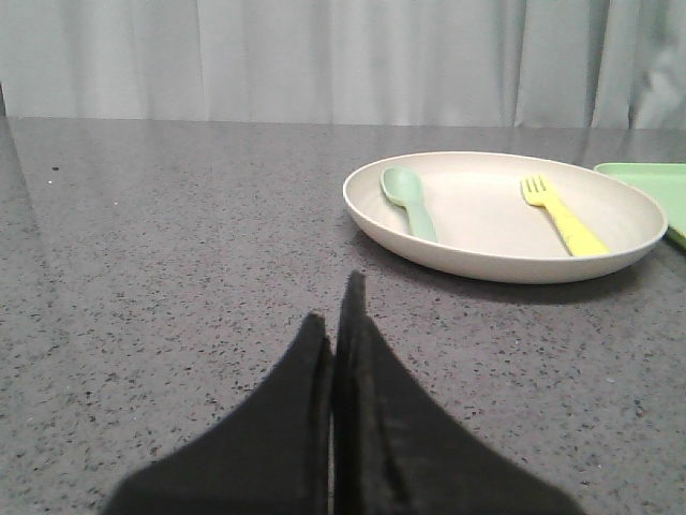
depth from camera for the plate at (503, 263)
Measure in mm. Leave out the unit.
296
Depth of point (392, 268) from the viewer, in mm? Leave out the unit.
344
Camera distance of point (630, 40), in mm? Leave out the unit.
699
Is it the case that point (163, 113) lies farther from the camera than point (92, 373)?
yes
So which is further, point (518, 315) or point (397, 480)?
point (518, 315)
